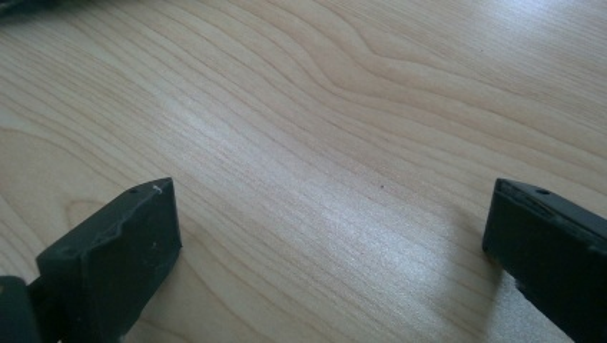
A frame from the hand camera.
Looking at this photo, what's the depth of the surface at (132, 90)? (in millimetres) 127 mm.
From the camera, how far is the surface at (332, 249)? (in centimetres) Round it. 10 cm.
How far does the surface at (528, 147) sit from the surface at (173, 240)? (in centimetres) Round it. 13 cm.
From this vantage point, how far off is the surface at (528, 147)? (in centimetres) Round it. 11 cm.
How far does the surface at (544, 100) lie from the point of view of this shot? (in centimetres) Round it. 12 cm.
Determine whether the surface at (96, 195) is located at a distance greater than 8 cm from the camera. Yes.
